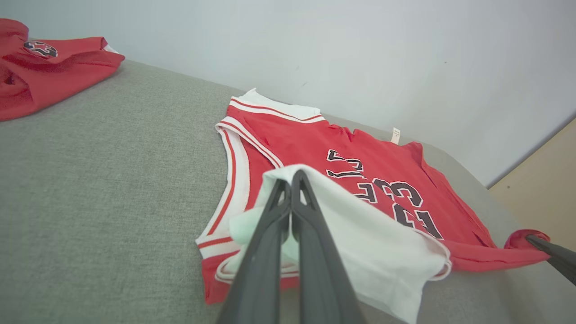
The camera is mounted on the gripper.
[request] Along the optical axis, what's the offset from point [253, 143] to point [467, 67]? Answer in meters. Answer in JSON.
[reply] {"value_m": 0.397}
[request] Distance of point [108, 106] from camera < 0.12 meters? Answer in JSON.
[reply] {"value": false}
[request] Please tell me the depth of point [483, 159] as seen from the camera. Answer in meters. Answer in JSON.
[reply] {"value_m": 0.985}
